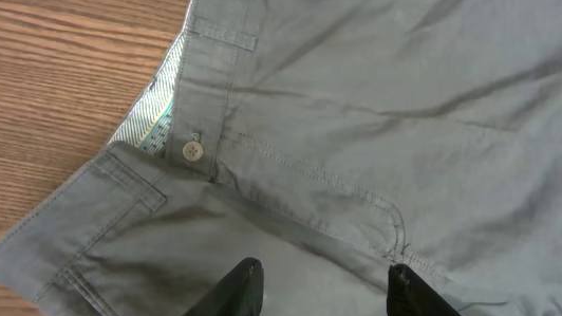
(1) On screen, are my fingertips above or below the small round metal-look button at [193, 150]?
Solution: Below.
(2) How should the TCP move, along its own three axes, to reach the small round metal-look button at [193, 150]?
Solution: Left 4.1 in, down 1.7 in, forward 6.7 in.
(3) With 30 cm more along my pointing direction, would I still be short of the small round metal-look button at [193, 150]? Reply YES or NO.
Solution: NO.
